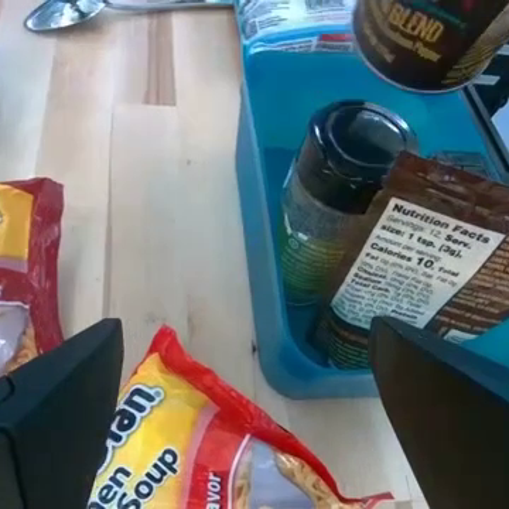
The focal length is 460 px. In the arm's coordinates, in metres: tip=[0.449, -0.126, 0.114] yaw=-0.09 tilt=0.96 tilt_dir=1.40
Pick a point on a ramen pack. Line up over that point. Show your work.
Ramen pack: at (209, 453)
Going straight down, the gripper lands at: (213, 430)
Error right in the image ≈ -0.001 m
Error up in the image ≈ -0.009 m
Image right, in the arm's axes = (cos(yaw), sin(yaw)) = (cos(-0.09), sin(-0.09)) = (0.996, -0.090)
Image up, in the arm's axes = (-sin(yaw), cos(yaw)) = (0.090, 0.996)
Move = error right × image right + error up × image up = -0.001 × (0.996, -0.090) + (-0.009) × (0.090, 0.996) = (-0.002, -0.009) m
Target = tip + move = (0.449, -0.126) + (-0.002, -0.009) = (0.447, -0.135) m
Length of the move = √((-0.002)² + (-0.009)²) = 0.009 m
Lined up before the move (within 0.02 m)? 0.009 < 0.02, so yes
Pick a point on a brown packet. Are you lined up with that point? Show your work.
Brown packet: at (461, 262)
Going straight down, the gripper lands at: (213, 430)
Error right in the image ≈ 0.086 m
Error up in the image ≈ 0.048 m
Image right, in the arm's axes = (cos(yaw), sin(yaw)) = (cos(-0.09), sin(-0.09)) = (0.996, -0.090)
Image up, in the arm's axes = (-sin(yaw), cos(yaw)) = (0.090, 0.996)
Move = error right × image right + error up × image up = 0.086 × (0.996, -0.090) + 0.048 × (0.090, 0.996) = (0.090, 0.040) m
Target = tip + move = (0.449, -0.126) + (0.090, 0.040) = (0.539, -0.086) m
Length of the move = √(0.090² + 0.040²) = 0.098 m
Lined up (within 0.02 m)? 0.098 ≥ 0.02, so no
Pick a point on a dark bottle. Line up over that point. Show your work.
Dark bottle: at (340, 192)
Going straight down, the gripper lands at: (213, 430)
Error right in the image ≈ 0.043 m
Error up in the image ≈ 0.075 m
Image right, in the arm's axes = (cos(yaw), sin(yaw)) = (cos(-0.09), sin(-0.09)) = (0.996, -0.090)
Image up, in the arm's axes = (-sin(yaw), cos(yaw)) = (0.090, 0.996)
Move = error right × image right + error up × image up = 0.043 × (0.996, -0.090) + 0.075 × (0.090, 0.996) = (0.050, 0.071) m
Target = tip + move = (0.449, -0.126) + (0.050, 0.071) = (0.499, -0.055) m
Length of the move = √(0.050² + 0.071²) = 0.087 m
Lined up before the move (within 0.02 m)? 0.087 ≥ 0.02, so no
